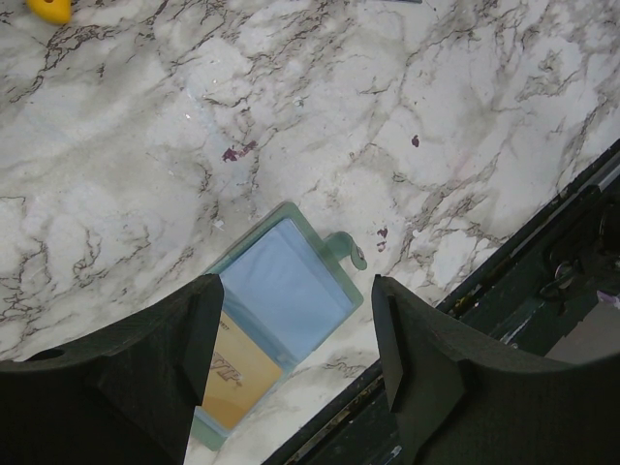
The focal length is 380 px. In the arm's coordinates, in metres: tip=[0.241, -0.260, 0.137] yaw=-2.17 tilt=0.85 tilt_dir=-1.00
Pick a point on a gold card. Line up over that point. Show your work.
Gold card: at (242, 372)
Spot straight below the gripper: (229, 246)
Gap right in the picture ≈ 0.005 m
Gap up in the picture ≈ -0.089 m
Picture right, in the arm's axes = (cos(yaw), sin(yaw)) = (cos(-2.17), sin(-2.17)) = (-0.564, -0.826)
Picture up, in the arm's axes = (-sin(yaw), cos(yaw)) = (0.826, -0.564)
Move = gap right × picture right + gap up × picture up = 0.005 × (-0.564, -0.826) + (-0.089) × (0.826, -0.564) = (-0.076, 0.046) m
Target = tip + move = (0.241, -0.260) + (-0.076, 0.046) = (0.165, -0.214) m
Length of the move = √((-0.076)² + 0.046²) = 0.089 m
Lined up before the move (within 0.02 m)? 0.089 ≥ 0.02, so no
